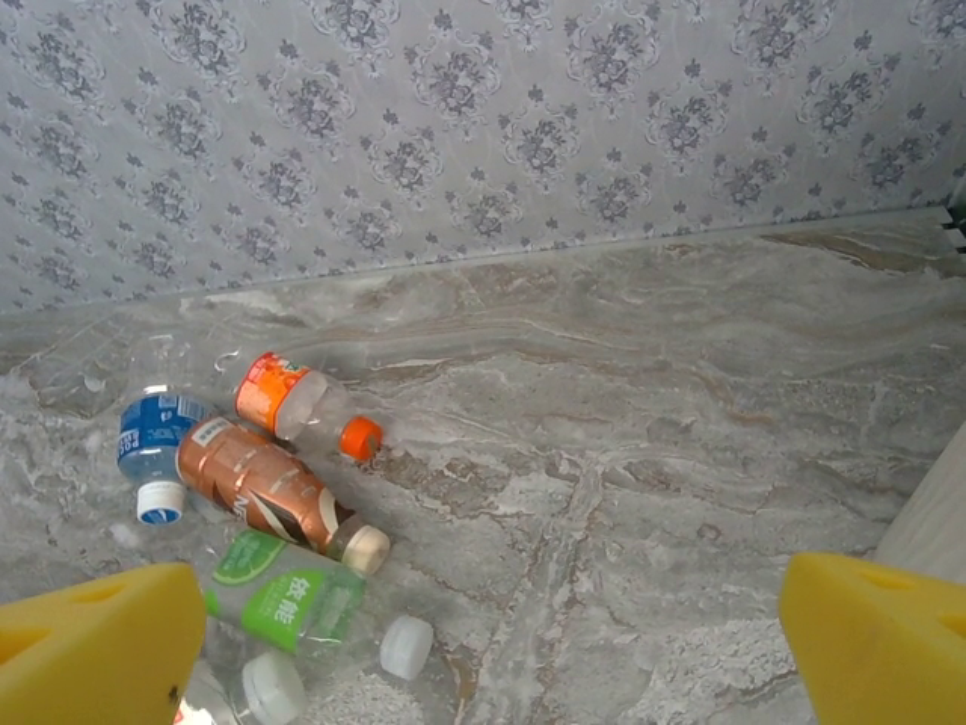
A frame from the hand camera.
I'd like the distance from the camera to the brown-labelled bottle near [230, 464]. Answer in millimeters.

That's 404 millimeters.

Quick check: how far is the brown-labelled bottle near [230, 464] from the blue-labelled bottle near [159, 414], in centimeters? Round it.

It's about 9 centimeters.

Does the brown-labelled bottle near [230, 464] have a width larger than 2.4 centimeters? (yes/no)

yes

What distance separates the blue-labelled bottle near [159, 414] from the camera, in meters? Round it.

Around 0.44 meters.

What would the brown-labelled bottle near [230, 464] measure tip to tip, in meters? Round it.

My estimate is 0.17 meters.

